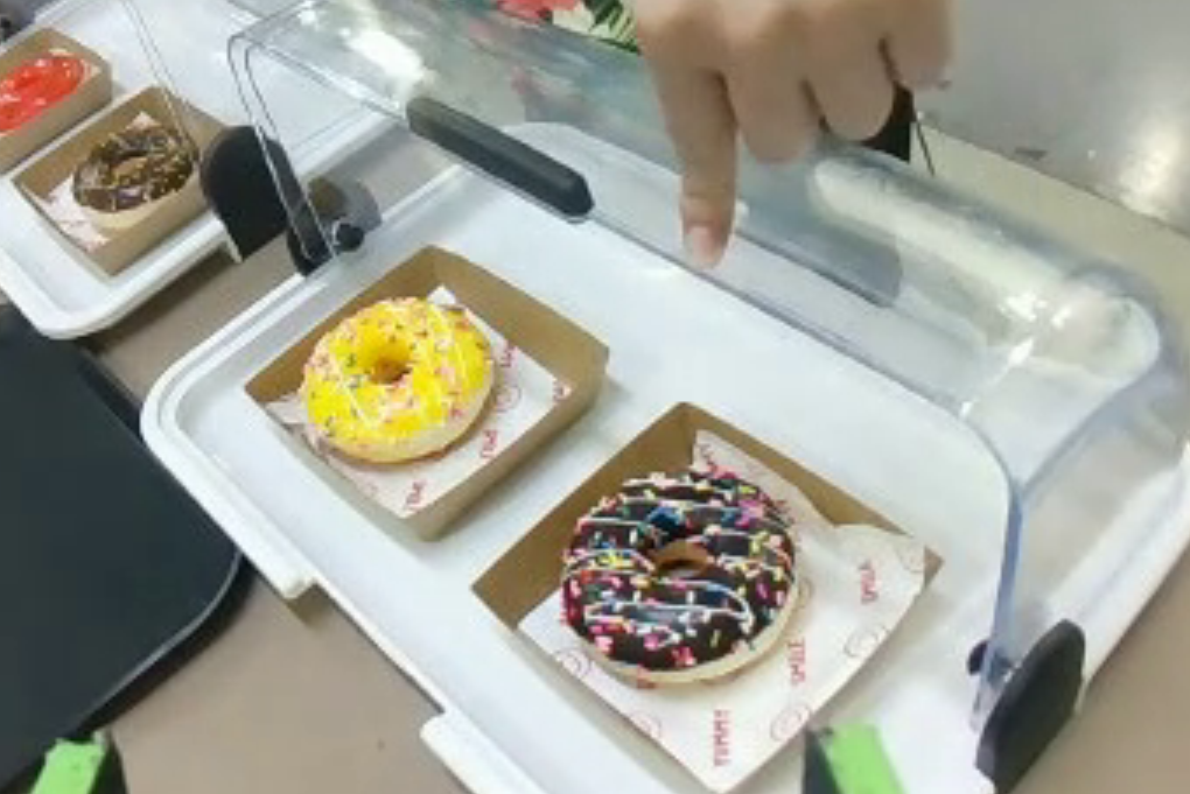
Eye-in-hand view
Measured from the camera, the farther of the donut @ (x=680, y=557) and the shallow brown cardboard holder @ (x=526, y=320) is the shallow brown cardboard holder.
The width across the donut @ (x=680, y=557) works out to 0.090 metres.
